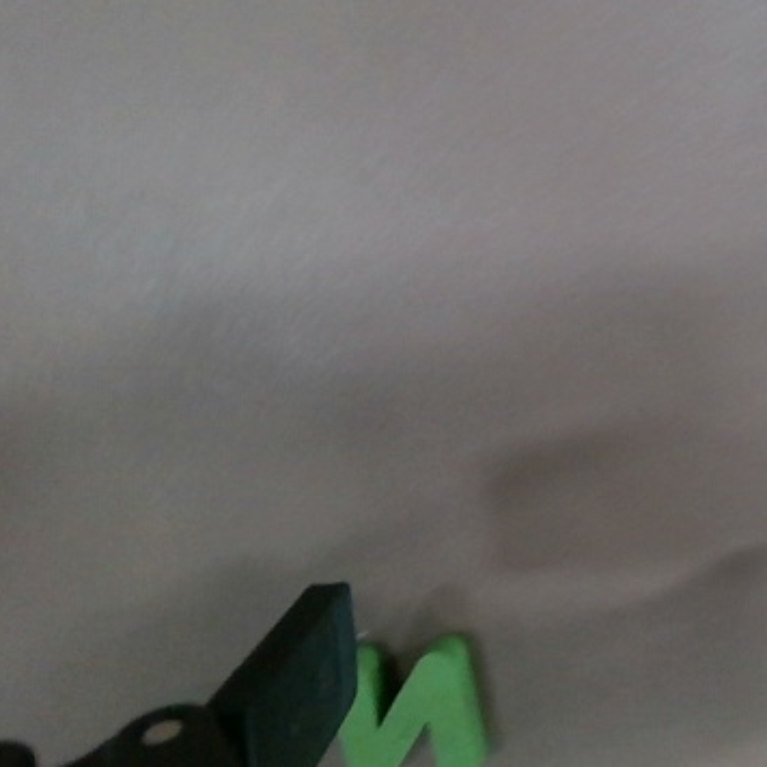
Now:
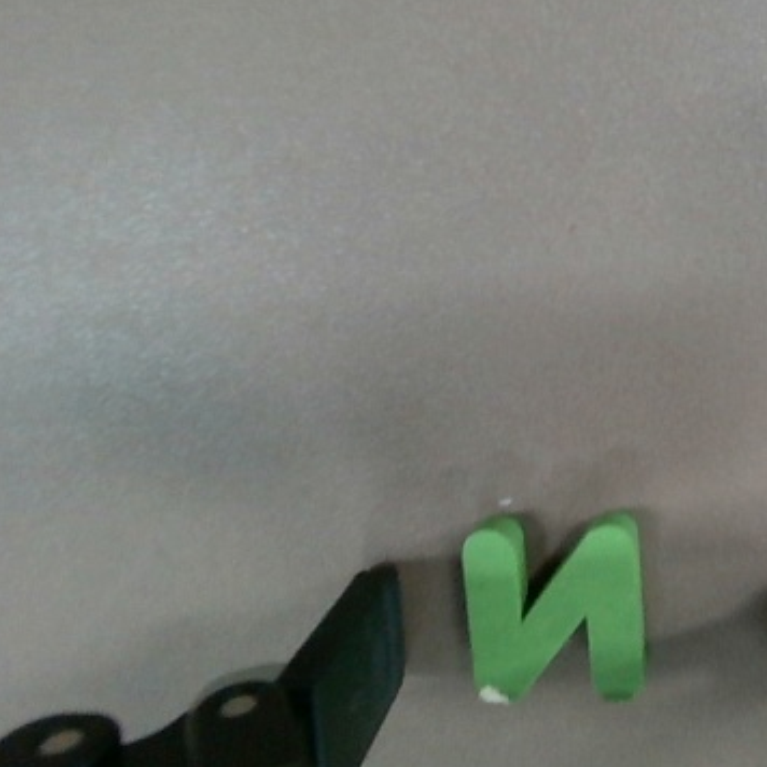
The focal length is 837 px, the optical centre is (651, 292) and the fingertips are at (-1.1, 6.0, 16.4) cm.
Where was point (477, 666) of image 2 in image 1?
[349, 764]
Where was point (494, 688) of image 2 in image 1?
out of view
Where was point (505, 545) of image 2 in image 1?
[356, 675]
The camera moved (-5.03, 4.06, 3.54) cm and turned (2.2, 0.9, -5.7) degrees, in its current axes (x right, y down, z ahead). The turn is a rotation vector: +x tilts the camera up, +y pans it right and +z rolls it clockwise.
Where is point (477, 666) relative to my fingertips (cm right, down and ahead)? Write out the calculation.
Same point in image 1: (349, 764)
Lens distortion: small
With the camera's turn undone = (349, 764) rotated by (-2.2, -0.9, 5.7) degrees = (279, 776)
Disparity in x = 279 − 477 = -198 px
Pixels from centre = 279 − 651 = -372 px
Depth = (focal length × move right − pixels from centre × move ahead) ÷ disparity = (837 × (-5.03) − (-372) × 3.54) ÷ (-198) = (-4210.11 − (-1316.88)) ÷ (-198) = -2893.23 ÷ (-198) = 14.6 cm
Right of the camera = (x − centre x) × depth ÷ focal length = (477 − 651) × 14.6 ÷ 837 = -3.0 cm
Down from the camera = (y − centre y) × depth ÷ focal length = (666 − 292) × 14.6 ÷ 837 = 6.5 cm
From the fingertips = (right, down, depth) − fingertips = (-3.0, 6.5, 14.6) − (-1.1, 6.0, 16.4) = (-1.9, 0.5, -1.8) cm
Between the fingers? maybe
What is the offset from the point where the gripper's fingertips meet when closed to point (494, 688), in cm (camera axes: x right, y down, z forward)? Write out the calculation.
Same point in image 1: out of view, so can't triangulate
Depth by eye ≈ 14.4 cm
Right of the camera = (x − centre x) × depth ÷ focal length = (494 − 651) × 14.4 ÷ 837 = -2.7 cm
Down from the camera = (y − centre y) × depth ÷ focal length = (688 − 292) × 14.4 ÷ 837 = 6.8 cm
From the fingertips = (right, down, depth) − fingertips = (-2.7, 6.8, 14.4) − (-1.1, 6.0, 16.4) = (-1.6, 0.8, -2.0) cm
Between the fingers? yes
